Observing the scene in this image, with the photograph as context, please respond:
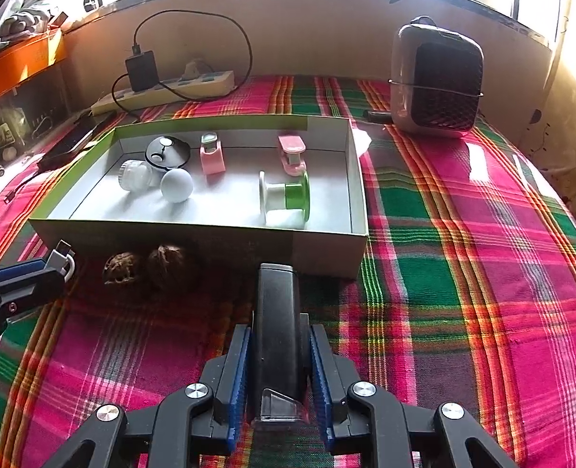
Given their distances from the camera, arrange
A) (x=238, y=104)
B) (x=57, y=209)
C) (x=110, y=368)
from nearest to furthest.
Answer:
(x=110, y=368), (x=57, y=209), (x=238, y=104)

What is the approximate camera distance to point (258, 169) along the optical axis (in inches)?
9.66

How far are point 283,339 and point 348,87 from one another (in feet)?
1.504

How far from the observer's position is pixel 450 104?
0.271 m

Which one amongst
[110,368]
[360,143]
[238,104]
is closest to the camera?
[110,368]

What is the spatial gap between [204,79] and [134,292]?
386mm

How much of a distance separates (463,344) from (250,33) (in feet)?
1.803

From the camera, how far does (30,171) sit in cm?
30.0

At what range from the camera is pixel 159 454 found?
0.157ft

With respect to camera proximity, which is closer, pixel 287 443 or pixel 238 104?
pixel 287 443

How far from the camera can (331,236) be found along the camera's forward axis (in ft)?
0.467

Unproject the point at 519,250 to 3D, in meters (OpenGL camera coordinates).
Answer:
(0.186, -0.008, -0.181)

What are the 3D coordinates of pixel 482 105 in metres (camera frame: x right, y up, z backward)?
(0.413, 0.282, -0.483)

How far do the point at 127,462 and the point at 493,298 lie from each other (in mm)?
203

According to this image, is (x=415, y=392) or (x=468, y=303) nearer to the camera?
(x=415, y=392)

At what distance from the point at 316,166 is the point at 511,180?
0.228 meters

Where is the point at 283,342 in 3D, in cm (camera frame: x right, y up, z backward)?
(-0.1, -4.0, -10.3)

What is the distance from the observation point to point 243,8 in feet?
1.336

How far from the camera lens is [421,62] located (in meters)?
0.245

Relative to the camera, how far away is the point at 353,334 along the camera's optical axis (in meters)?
0.141

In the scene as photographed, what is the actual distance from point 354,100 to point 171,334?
15.32 inches

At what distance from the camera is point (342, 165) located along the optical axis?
0.248m

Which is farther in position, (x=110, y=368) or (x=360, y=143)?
(x=360, y=143)
